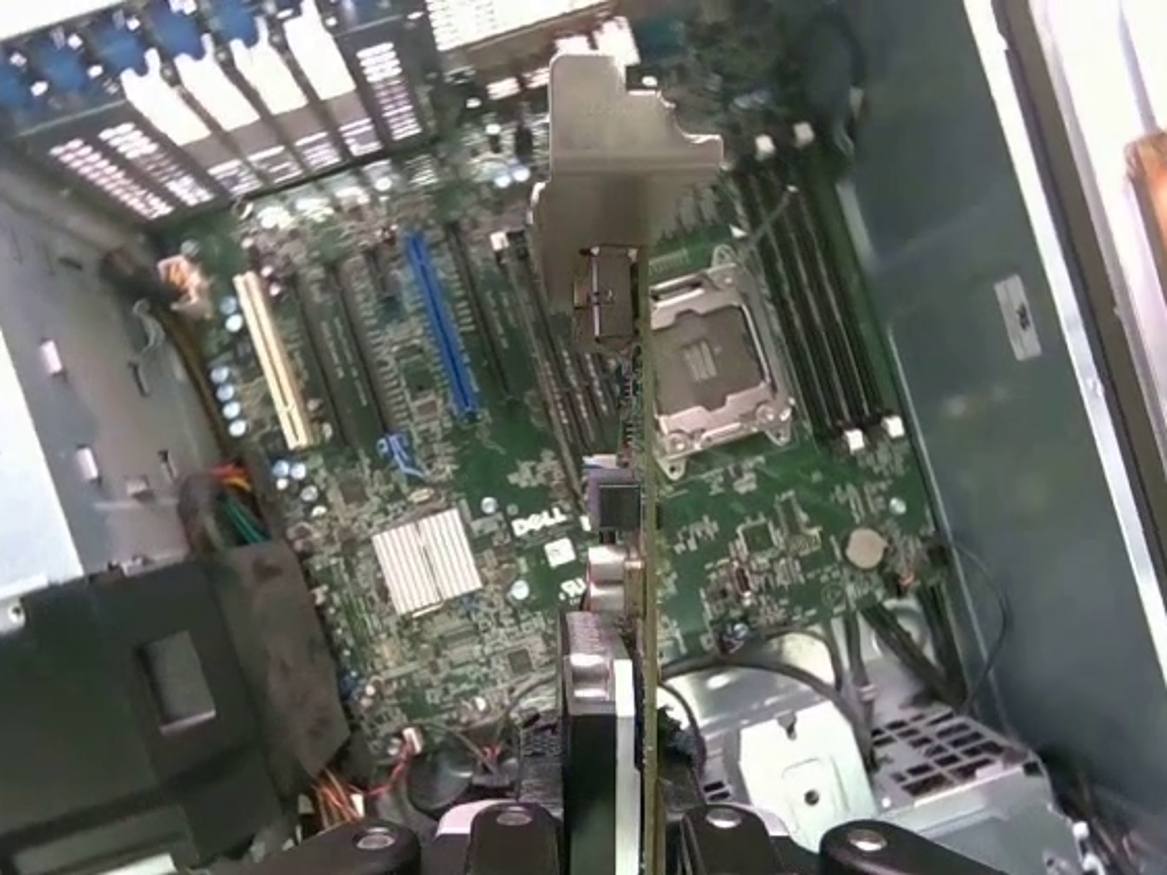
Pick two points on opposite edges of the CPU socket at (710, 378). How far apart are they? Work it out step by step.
Actual span: about 8.2 cm
Opposite edges: (679, 280), (730, 440)
Span in the image = sqrt((730 - 679)^2 + (440 - 280)^2) = 168 px
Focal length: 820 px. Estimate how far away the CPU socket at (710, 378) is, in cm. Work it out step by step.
Distance = focal length * actual span / span in the image = 820 * 8.2 / 168 = 40.0 cm
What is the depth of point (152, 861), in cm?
26.9
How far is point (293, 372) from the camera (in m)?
0.401
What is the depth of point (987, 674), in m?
0.408
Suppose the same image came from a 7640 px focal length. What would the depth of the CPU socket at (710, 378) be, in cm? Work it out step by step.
Distance = focal length * actual span / span in the image = 7640 * 8.2 / 168 = 372.9 cm
